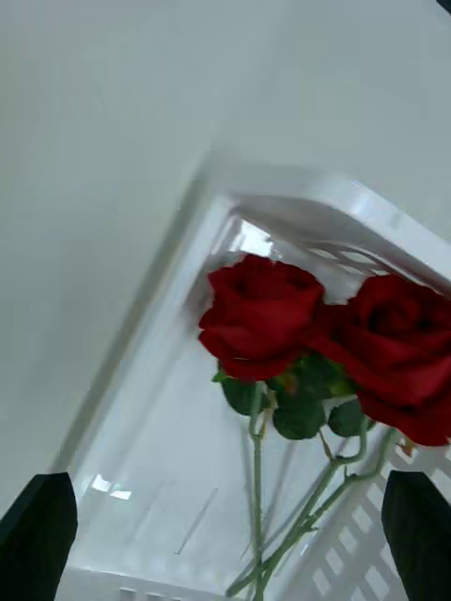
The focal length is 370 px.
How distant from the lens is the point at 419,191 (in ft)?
0.95

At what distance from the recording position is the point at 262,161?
0.26 m

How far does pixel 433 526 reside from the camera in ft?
0.26

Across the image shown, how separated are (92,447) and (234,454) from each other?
0.12 metres

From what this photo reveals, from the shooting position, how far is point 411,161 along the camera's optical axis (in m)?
0.28

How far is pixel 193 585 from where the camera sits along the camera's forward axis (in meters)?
0.33

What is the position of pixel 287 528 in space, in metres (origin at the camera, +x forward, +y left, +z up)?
(0.337, -0.061, -0.208)

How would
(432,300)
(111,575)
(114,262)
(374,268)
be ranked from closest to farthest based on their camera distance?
(432,300) → (374,268) → (114,262) → (111,575)

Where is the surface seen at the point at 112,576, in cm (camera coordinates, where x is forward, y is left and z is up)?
(30.8, 9.2, -23.2)

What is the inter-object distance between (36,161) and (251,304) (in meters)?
0.16

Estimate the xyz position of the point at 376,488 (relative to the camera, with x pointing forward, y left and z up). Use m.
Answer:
(0.323, -0.137, -0.165)

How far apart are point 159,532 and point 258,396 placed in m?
0.16

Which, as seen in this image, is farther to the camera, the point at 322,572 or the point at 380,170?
the point at 322,572

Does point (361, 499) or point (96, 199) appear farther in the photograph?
point (361, 499)

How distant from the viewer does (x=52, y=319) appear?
0.26 metres

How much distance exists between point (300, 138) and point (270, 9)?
8.1cm

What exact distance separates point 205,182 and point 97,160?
2.82 inches

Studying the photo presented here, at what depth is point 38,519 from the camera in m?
0.08

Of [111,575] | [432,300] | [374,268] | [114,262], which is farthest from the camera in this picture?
[111,575]

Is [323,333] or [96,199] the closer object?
[323,333]

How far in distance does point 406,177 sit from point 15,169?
27.8cm

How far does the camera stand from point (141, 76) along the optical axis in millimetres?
230

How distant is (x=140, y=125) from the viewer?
0.777 feet
